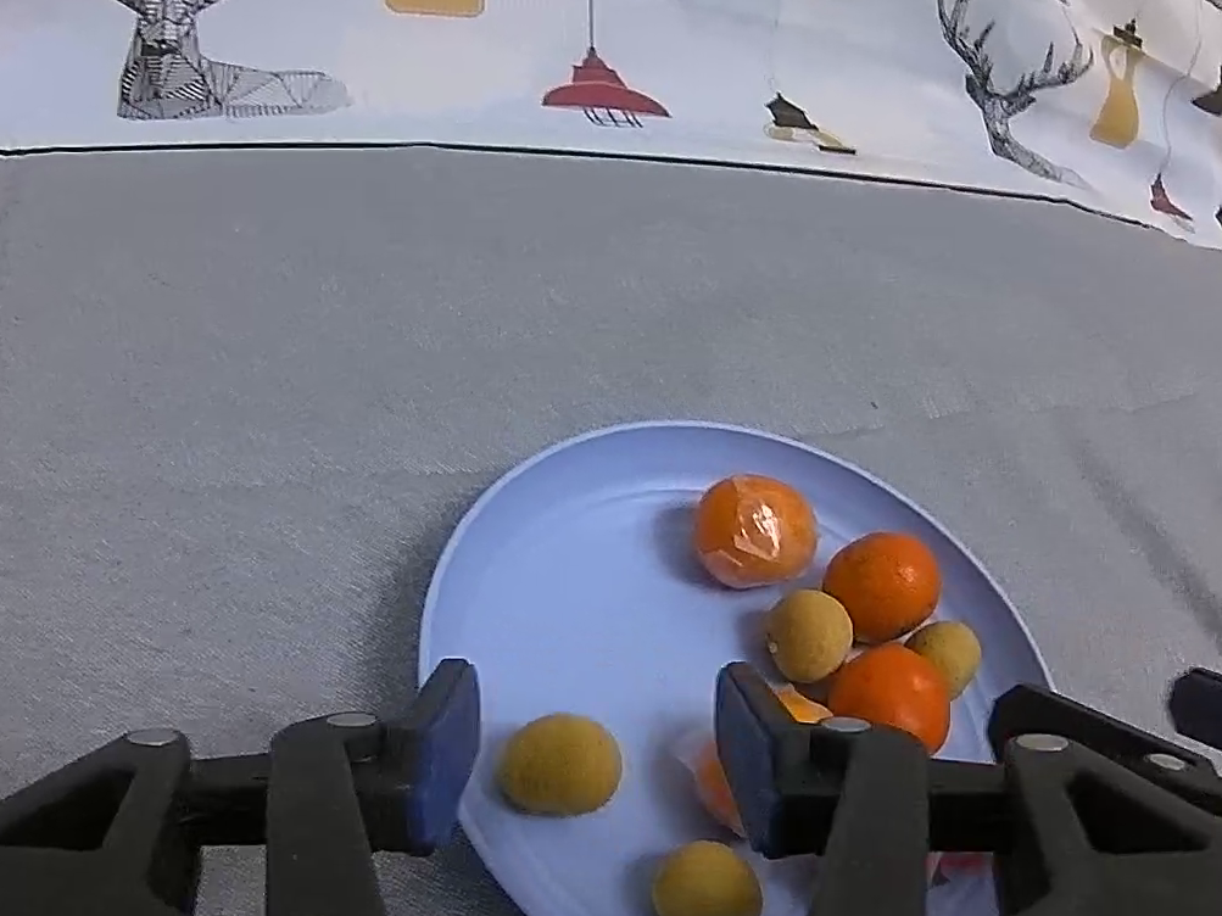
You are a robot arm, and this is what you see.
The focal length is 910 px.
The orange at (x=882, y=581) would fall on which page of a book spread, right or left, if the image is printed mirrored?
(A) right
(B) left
B

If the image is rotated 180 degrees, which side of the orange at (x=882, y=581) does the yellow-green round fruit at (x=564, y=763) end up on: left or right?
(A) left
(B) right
B

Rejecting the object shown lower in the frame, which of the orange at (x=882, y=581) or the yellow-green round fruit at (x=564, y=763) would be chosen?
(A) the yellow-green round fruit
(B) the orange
B

